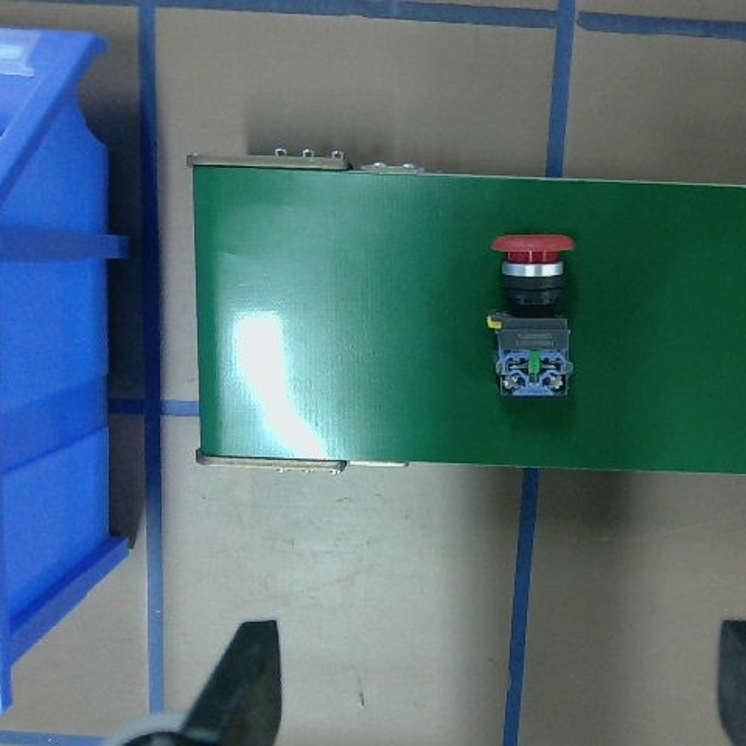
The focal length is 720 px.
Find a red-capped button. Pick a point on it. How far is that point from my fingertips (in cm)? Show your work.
Where the fingertips would meet: pixel (506, 634), depth ≈ 16.0 cm
Red-capped button: pixel (524, 247), depth ≈ 35.3 cm
Forward = object depth − fingertip depth = 35.3 − 16.0 = 19.3 cm
Right of the fingertips ≈ 2.4 cm
Down from the fingertips ≈ -12.0 cm
Distance = √(forward² + right² + down²) = √(19.3² + 2.4² + (-12.0)²) = 22.9 cm
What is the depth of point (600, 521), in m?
0.461
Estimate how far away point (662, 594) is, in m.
0.470
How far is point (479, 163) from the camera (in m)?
0.422
